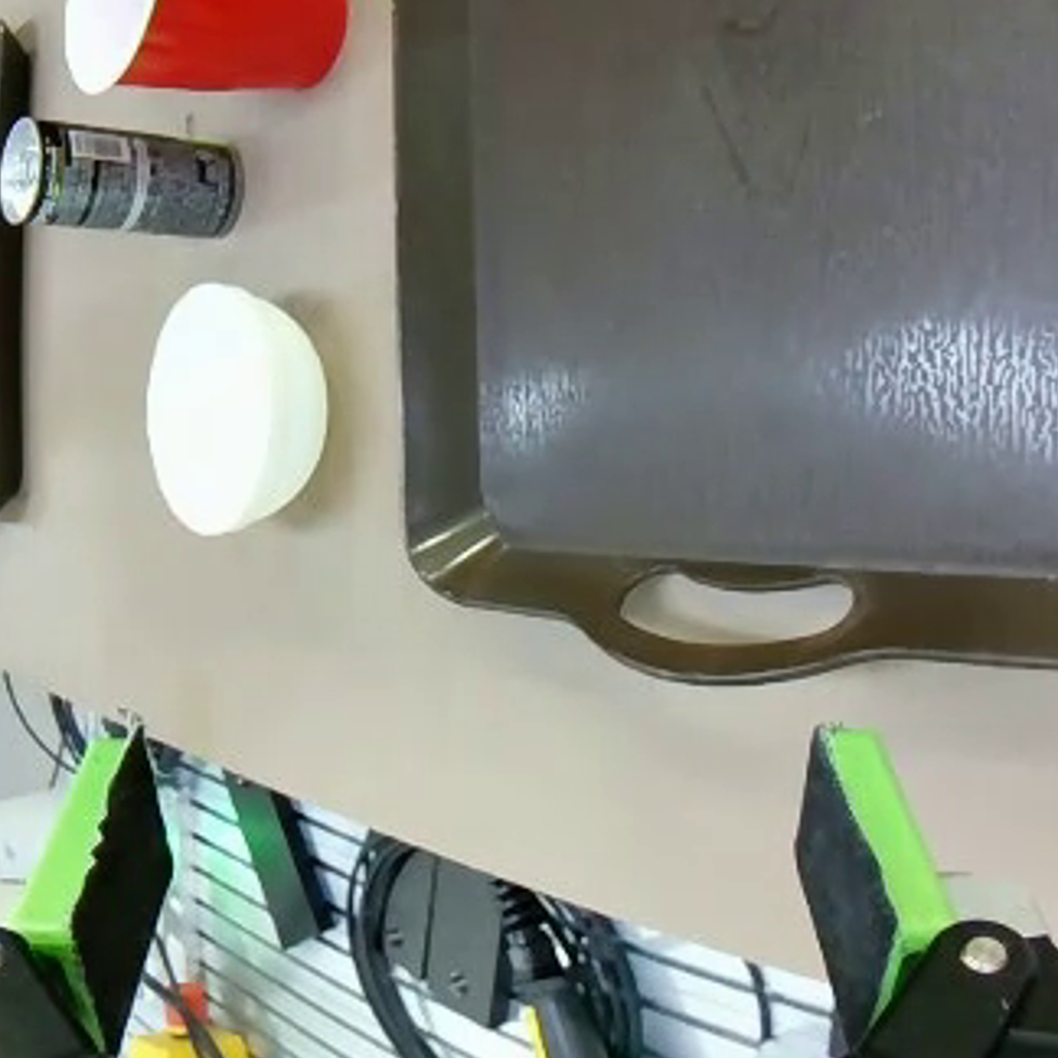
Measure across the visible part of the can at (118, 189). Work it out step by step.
True size ~ 4.8 cm
Edge pixels: (116, 231), (123, 133)
Apparent size = sqrt((123 - 116)**2 + (231 - 133)**2) = 98 px
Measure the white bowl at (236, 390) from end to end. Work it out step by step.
True size ~ 10.5 cm
Edge pixels: (236, 288), (236, 530)
Apparent size = 530 - 288 = 242 px
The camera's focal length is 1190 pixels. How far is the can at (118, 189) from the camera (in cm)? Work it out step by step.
Depth = focal length * true size / apparent size = 1190 * 4.8 / 98 = 58.3 cm
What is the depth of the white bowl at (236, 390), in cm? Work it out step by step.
Depth = focal length * true size / apparent size = 1190 * 10.5 / 242 = 51.6 cm
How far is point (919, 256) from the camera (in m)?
0.315
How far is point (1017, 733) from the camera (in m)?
0.293
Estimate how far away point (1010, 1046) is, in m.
0.085
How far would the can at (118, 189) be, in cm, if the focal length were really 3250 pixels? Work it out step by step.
Depth = focal length * true size / apparent size = 3250 * 4.8 / 98 = 159.2 cm
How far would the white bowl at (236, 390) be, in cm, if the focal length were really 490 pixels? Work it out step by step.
Depth = focal length * true size / apparent size = 490 * 10.5 / 242 = 21.3 cm
